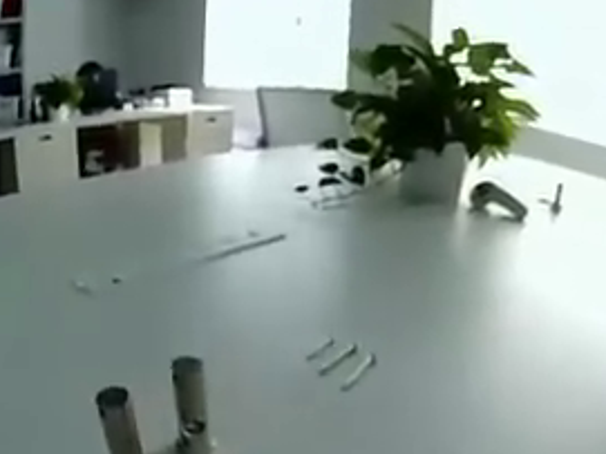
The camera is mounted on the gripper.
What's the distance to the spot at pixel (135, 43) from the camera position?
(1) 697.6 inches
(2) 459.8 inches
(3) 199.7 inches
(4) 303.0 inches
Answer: 3
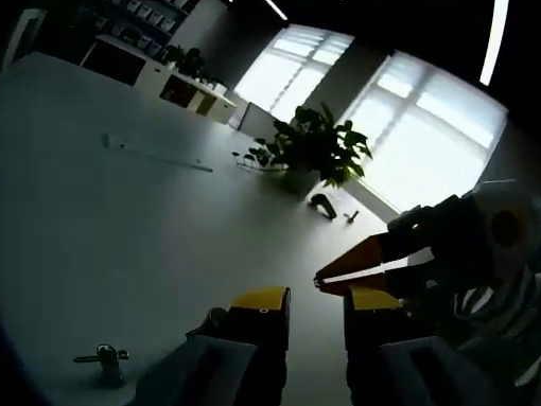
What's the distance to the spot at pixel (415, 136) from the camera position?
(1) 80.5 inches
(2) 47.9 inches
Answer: 1
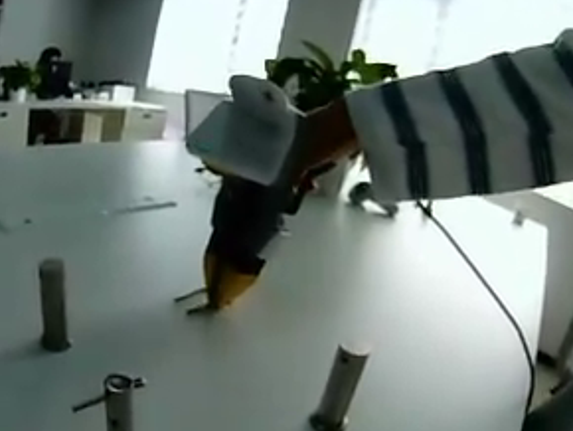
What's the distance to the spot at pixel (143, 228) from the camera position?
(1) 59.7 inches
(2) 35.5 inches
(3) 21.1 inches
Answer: 3
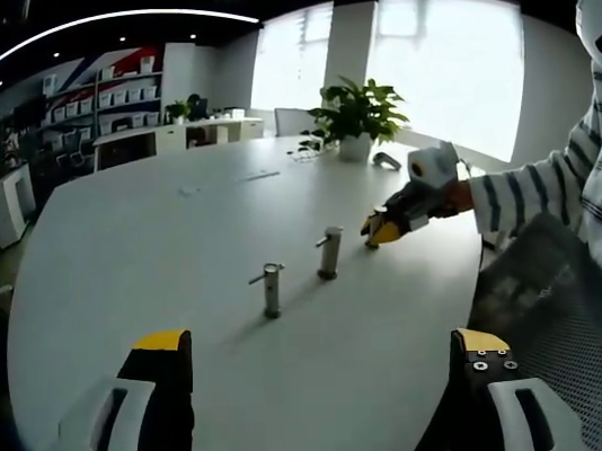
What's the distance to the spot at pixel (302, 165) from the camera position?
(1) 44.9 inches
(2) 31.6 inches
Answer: 2
